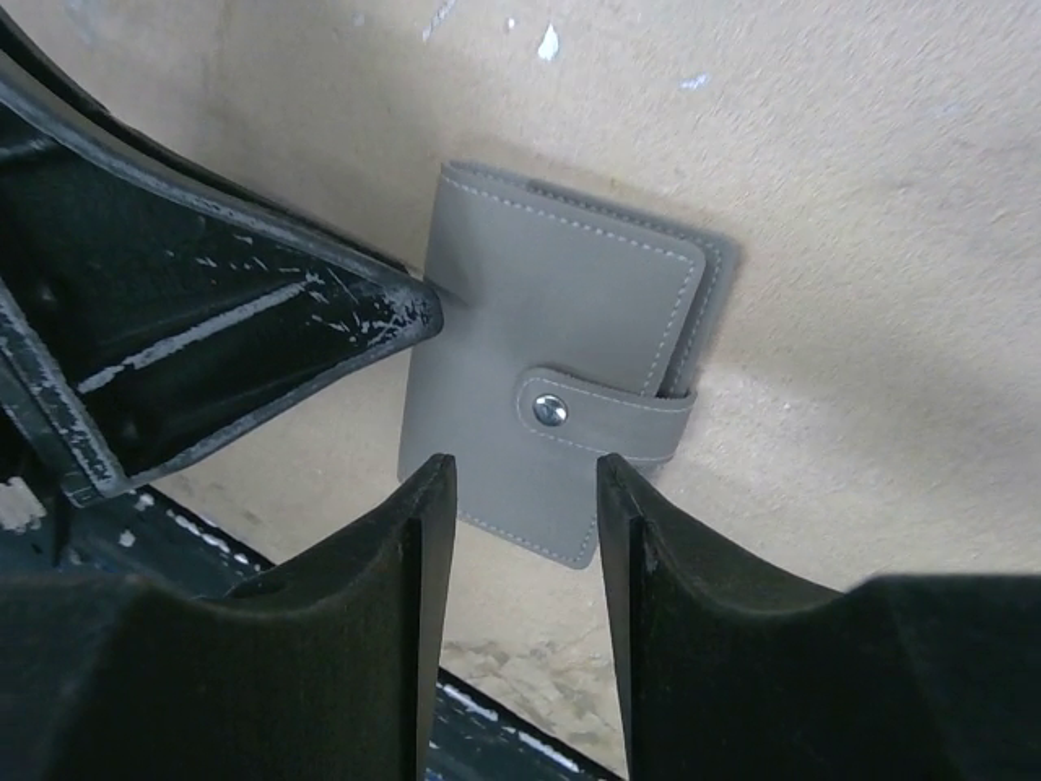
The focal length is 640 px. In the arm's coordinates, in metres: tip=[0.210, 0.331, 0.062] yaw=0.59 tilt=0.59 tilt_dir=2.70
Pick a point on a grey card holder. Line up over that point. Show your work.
Grey card holder: pixel (583, 301)
Spot straight below the gripper: (573, 401)
Offset right in the image ≈ 0.001 m
Offset up in the image ≈ 0.028 m
Image right, in the arm's axes = (cos(yaw), sin(yaw)) = (cos(0.59), sin(0.59)) = (0.831, 0.556)
Image up, in the arm's axes = (-sin(yaw), cos(yaw)) = (-0.556, 0.831)
Move = offset right × image right + offset up × image up = 0.001 × (0.831, 0.556) + 0.028 × (-0.556, 0.831) = (-0.015, 0.024) m
New position = tip + move = (0.210, 0.331) + (-0.015, 0.024) = (0.195, 0.355) m
Length of the move = √((-0.015)² + 0.024²) = 0.028 m
Lined up before the move (within 0.02 m)? 0.028 ≥ 0.02, so no
